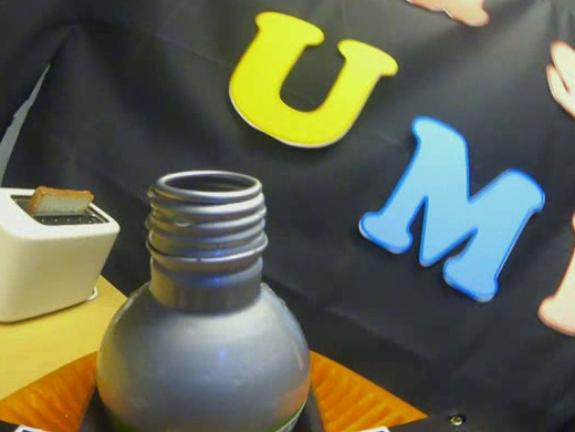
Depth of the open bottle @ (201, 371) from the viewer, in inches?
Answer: It's roughly 3.1 inches from the lens.
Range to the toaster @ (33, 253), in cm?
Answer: About 34.7 centimeters from the camera.
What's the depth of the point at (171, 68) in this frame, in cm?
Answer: 72.9 centimeters from the camera.
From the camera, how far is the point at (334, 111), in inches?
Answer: Depth: 26.9 inches.
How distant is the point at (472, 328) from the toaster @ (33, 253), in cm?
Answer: I'd say 74.7 centimeters.
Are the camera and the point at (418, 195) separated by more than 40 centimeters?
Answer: Yes.
